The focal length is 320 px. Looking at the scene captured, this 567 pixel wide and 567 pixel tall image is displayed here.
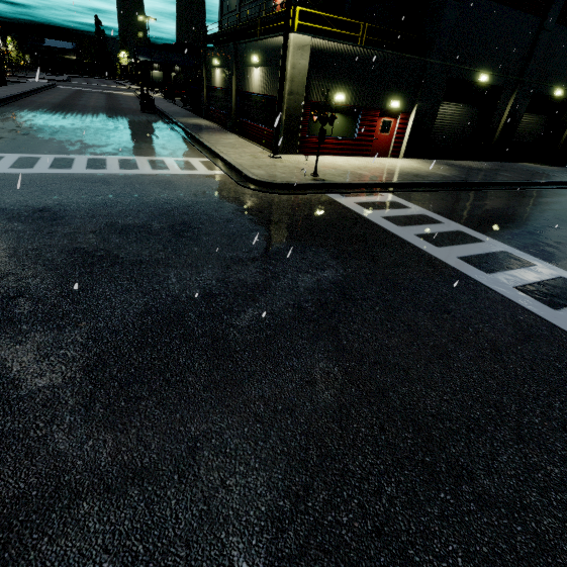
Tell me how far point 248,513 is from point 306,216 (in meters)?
7.55

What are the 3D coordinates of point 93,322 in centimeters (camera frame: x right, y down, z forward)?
(-259, 53, 439)

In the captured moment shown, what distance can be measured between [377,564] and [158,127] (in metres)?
24.3

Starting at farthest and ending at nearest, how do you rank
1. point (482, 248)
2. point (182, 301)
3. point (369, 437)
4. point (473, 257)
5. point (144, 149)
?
point (144, 149) → point (482, 248) → point (473, 257) → point (182, 301) → point (369, 437)

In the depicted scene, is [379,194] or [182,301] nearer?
[182,301]

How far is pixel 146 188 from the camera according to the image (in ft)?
32.0

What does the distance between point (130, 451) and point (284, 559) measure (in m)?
1.60

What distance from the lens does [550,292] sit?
673cm

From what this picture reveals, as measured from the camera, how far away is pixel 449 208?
11.6 m

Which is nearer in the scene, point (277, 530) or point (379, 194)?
point (277, 530)

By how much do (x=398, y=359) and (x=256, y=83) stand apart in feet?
60.3

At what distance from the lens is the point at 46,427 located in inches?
121

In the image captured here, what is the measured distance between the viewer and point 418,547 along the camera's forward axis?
2606 millimetres

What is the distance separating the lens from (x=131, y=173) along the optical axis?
1104 cm

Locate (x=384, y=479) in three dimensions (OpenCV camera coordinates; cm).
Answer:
(94, 181, 303)

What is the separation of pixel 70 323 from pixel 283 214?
6077mm

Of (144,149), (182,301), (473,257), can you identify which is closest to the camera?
(182,301)

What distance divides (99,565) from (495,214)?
1357cm

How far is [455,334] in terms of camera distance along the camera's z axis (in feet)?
16.8

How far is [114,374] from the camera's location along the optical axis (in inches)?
146

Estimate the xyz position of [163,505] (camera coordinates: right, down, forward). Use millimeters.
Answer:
(-976, 1800, 2640)

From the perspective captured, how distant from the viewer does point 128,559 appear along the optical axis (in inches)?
91.8
